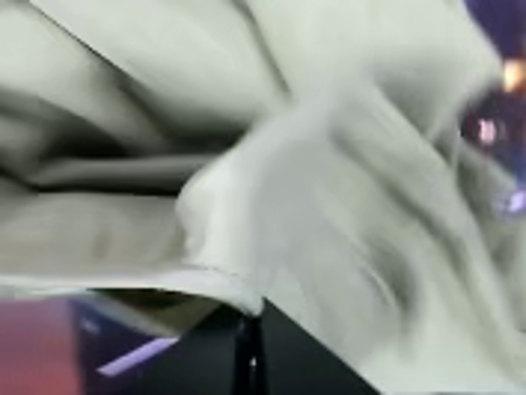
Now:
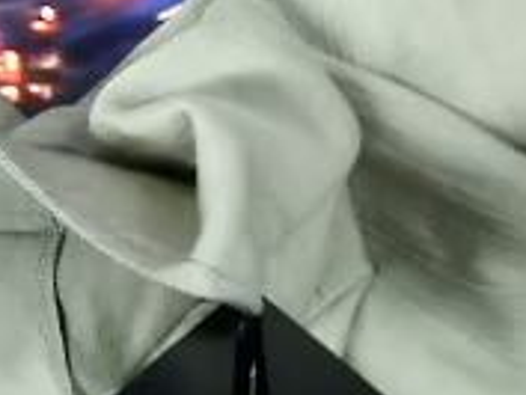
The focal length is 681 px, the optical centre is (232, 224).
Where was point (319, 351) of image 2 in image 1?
on the gripper
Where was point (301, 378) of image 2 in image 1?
on the gripper
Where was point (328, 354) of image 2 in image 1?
on the gripper
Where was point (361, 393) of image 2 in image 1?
on the gripper
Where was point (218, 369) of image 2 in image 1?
on the gripper
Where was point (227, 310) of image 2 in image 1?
on the gripper
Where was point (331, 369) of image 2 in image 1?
on the gripper
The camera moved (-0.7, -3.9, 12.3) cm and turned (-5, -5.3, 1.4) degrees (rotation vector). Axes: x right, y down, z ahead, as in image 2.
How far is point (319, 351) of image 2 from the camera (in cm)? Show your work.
Same point in image 1: it moves with the camera, so can't triangulate
Estimated depth: about 13.0 cm
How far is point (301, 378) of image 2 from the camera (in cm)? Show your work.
Same point in image 1: it moves with the camera, so can't triangulate
Estimated depth: about 11.8 cm
